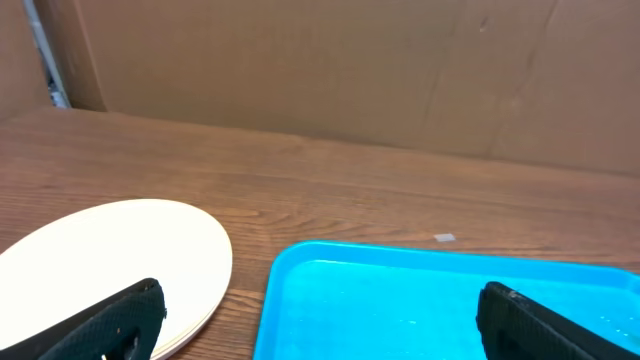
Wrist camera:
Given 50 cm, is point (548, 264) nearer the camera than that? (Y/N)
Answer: Y
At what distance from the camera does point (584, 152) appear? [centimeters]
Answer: Somewhere near 61.2 cm.
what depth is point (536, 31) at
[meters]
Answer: It's about 0.504 m away.
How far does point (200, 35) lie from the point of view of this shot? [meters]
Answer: I'd estimate 0.544 m.
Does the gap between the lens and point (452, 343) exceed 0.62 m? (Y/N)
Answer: N
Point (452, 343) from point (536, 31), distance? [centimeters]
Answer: Roughly 49.4 cm in a straight line.
